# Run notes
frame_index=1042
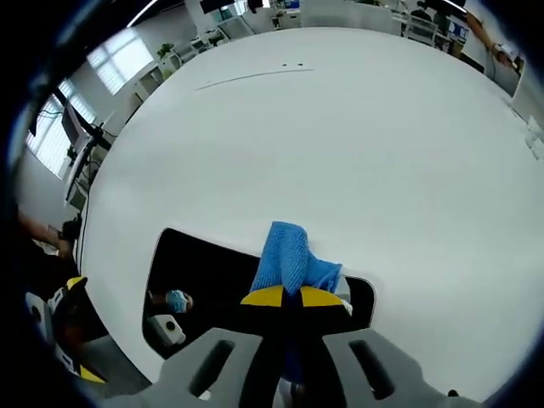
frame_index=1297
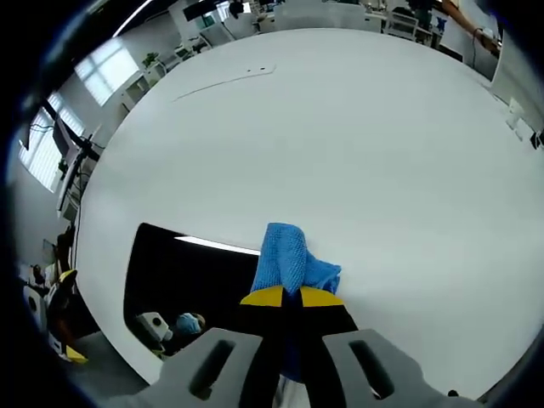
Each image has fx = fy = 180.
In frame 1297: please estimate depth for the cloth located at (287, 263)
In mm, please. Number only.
105
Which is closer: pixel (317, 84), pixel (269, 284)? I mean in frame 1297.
pixel (269, 284)
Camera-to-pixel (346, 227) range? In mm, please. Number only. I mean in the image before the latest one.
136
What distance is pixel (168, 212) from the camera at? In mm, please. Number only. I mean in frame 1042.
180
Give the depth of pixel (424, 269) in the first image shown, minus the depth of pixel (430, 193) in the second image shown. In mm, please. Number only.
-24
